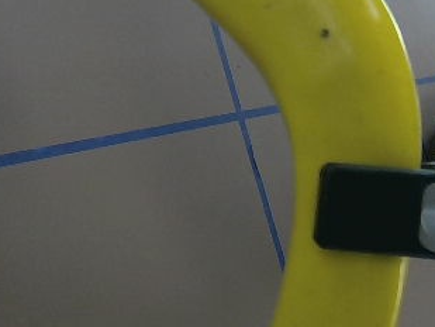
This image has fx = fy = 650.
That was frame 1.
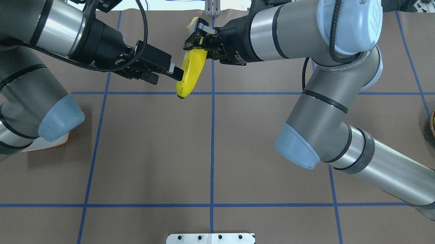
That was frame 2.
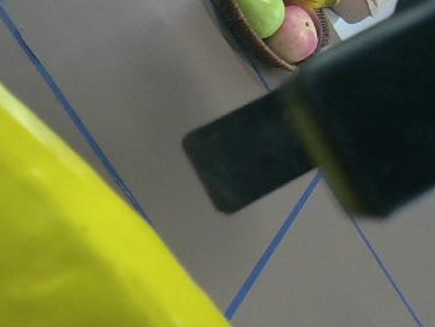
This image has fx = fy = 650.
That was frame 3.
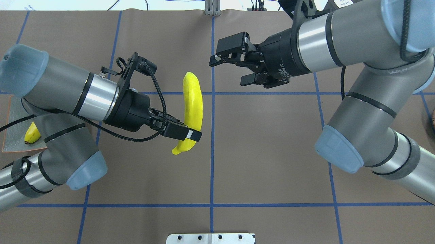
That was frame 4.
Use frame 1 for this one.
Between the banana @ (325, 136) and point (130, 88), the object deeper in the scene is point (130, 88).
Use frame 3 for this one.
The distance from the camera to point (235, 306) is 70.8 centimeters.
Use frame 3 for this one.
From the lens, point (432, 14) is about 12.0 centimeters away.
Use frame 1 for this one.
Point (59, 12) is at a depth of 60.7 centimeters.
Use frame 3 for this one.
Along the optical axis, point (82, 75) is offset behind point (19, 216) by 56.6 centimeters.
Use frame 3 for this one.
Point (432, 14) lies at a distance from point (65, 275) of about 7.9 centimeters.
